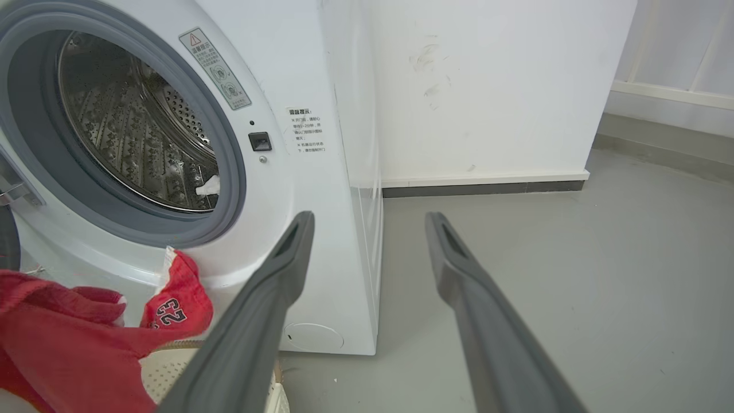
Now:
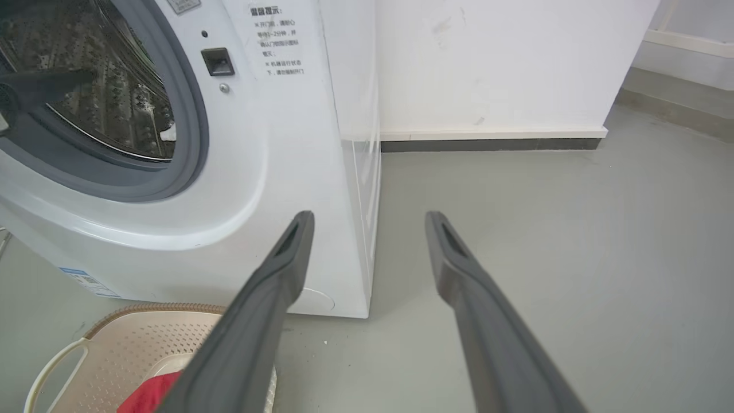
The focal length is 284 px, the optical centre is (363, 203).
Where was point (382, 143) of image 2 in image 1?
[383, 190]
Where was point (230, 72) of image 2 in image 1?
[269, 148]
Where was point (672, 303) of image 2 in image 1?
[662, 332]
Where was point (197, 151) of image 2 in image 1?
[235, 205]
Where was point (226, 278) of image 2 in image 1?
hidden
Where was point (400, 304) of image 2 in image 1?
[405, 341]
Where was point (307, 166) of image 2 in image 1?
[325, 216]
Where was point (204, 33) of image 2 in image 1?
[251, 122]
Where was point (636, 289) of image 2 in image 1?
[626, 321]
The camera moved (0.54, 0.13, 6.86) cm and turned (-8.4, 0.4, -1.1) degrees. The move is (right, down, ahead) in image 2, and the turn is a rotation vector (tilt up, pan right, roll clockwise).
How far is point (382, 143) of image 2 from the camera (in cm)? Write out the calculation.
In image 1: (383, 190)
Lens distortion: small
Corrected for the turn = (383, 190) rotated by (8.4, -0.4, 1.1) degrees = (382, 148)
Shift in y = 148 − 143 = 5 px, too small to triangulate
Depth ≈ 93.2 cm
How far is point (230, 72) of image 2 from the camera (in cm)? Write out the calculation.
In image 1: (269, 148)
Lens distortion: small
Corrected for the turn = (269, 148) rotated by (8.4, -0.4, 1.1) degrees = (264, 101)
Shift in x = 264 − 230 = 34 px
Pixels from centre = 264 − 363 = -99 px
Depth = (focal length × move right − pixels from centre × move ahead) ÷ shift = (284 × 0.54 − (-99) × 6.86) ÷ 34 = (153.36 − (-679.14)) ÷ 34 = 832.5 ÷ 34 = 24.5 cm
